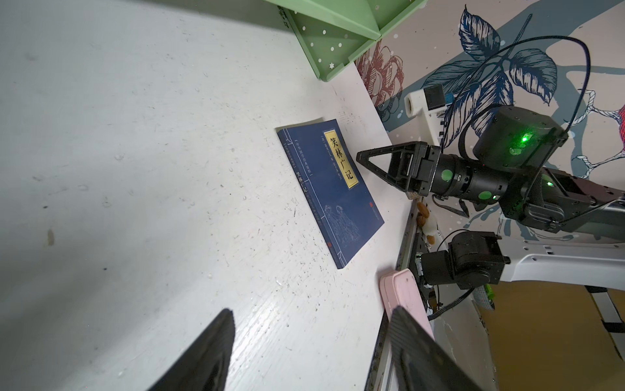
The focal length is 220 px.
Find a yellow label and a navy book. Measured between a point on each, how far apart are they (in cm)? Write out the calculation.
Yellow label: at (330, 135), depth ≈ 35.8 cm
Navy book: at (346, 212), depth ≈ 32.9 cm
Difference across the image ≈ 11.7 cm
Depth difference = 35.8 − 32.9 = 2.9 cm
Total distance = √(difference across the image² + depth difference²) = √(11.7² + 2.9²) = 12.1 cm
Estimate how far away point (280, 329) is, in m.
0.202
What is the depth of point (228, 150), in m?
0.221
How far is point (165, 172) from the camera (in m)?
0.171
